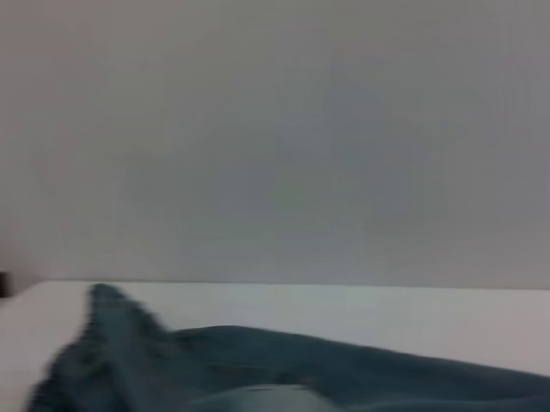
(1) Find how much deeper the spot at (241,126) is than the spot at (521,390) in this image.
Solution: About 151 mm.
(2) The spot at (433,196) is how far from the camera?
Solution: About 416 mm.
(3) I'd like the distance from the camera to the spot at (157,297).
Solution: About 620 mm.
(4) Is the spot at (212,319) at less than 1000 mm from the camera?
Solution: Yep.
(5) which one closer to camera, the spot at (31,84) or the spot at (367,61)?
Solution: The spot at (367,61).
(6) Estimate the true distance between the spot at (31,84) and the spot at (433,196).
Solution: About 435 mm.
